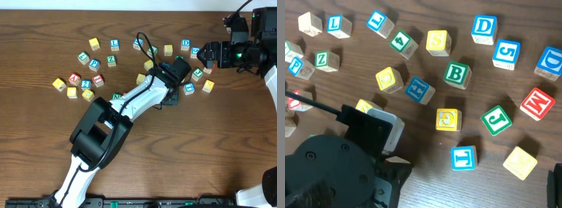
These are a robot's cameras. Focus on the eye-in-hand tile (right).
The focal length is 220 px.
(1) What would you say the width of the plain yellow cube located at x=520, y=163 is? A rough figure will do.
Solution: It measures about 3cm.
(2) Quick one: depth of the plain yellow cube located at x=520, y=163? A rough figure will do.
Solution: It's about 27cm away.
